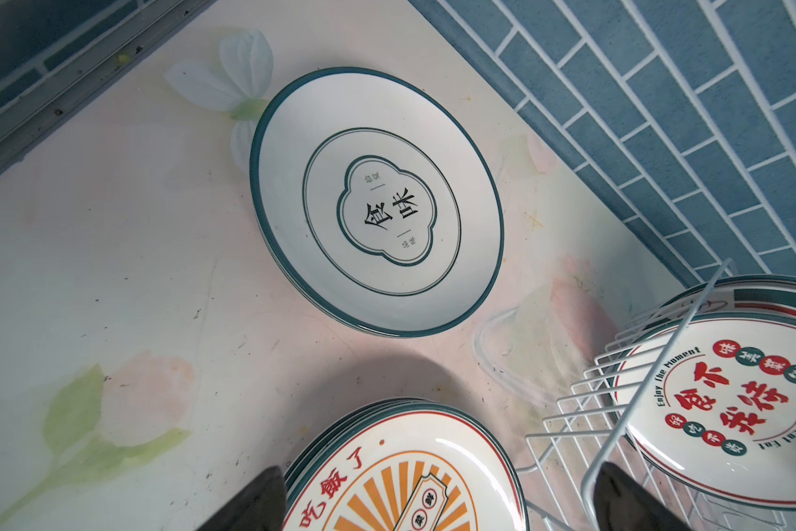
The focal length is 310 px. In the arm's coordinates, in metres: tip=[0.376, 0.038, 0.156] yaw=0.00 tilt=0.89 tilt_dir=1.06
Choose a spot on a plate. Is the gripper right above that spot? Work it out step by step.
Plate: at (376, 200)
Where the gripper would land: (340, 439)
Error right in the image ≈ 0.022 m
Error up in the image ≈ 0.161 m
Image right, in the arm's axes = (cos(yaw), sin(yaw)) = (cos(0.00), sin(0.00)) = (1.000, 0.000)
Image up, in the arm's axes = (-sin(yaw), cos(yaw)) = (0.000, 1.000)
Move = error right × image right + error up × image up = 0.022 × (1.000, 0.000) + 0.161 × (0.000, 1.000) = (0.022, 0.161) m
New position = tip + move = (0.376, 0.038) + (0.022, 0.161) = (0.398, 0.199) m
Distance to move = √(0.022² + 0.161²) = 0.162 m
Lined up (within 0.02 m)? 0.162 ≥ 0.02, so no
